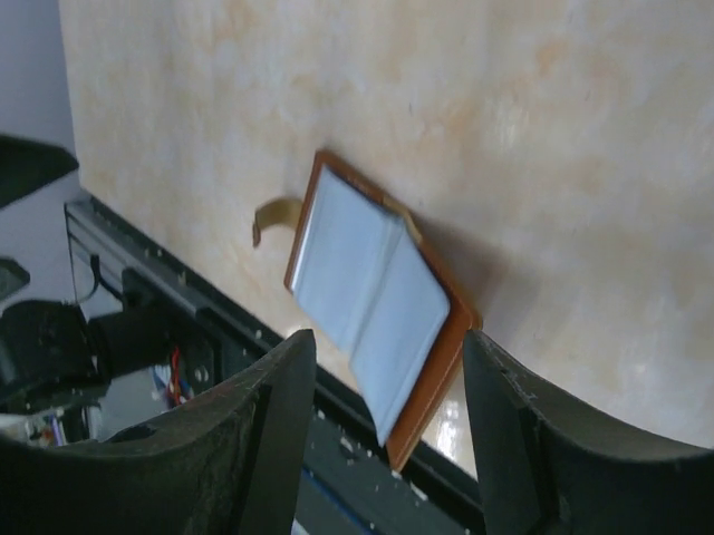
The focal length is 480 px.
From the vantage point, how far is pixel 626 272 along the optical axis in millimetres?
176

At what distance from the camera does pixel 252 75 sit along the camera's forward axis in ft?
1.06

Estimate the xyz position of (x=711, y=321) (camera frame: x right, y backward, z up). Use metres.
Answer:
(0.124, -0.157, -0.019)

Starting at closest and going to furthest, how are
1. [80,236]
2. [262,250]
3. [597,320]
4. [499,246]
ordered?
1. [597,320]
2. [499,246]
3. [262,250]
4. [80,236]

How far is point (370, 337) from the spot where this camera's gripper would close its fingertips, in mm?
116

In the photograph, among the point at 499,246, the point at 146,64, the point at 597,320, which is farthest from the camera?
the point at 146,64

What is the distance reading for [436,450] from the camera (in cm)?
27.0

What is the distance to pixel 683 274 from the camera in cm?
16.1

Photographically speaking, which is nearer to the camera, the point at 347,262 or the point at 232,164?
the point at 347,262

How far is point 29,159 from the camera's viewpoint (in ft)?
0.81

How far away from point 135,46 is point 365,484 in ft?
1.35

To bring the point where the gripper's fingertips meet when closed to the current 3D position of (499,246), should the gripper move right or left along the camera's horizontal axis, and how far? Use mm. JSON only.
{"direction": "right", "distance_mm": 55}

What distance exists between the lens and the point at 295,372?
0.374 feet

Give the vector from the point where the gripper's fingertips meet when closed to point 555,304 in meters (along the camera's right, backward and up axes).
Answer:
(0.075, -0.051, 0.005)

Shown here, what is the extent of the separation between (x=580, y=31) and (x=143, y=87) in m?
0.39

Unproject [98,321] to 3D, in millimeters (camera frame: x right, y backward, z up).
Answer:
(-233, -458, -49)

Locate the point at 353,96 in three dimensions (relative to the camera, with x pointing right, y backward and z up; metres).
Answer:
(-0.002, -0.262, 0.092)

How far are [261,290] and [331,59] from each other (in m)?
0.18

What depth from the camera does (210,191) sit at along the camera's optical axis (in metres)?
0.40

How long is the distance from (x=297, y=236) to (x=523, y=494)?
25.4 cm

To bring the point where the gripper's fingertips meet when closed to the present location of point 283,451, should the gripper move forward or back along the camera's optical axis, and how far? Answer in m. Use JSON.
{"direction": "back", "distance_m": 0.045}

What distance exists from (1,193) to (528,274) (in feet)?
0.85

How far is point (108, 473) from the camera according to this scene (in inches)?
1.78

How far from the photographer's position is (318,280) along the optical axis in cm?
30.0

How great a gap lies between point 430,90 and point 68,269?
2.214 ft

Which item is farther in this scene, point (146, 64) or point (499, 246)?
point (146, 64)

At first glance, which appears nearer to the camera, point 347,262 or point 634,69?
point 634,69
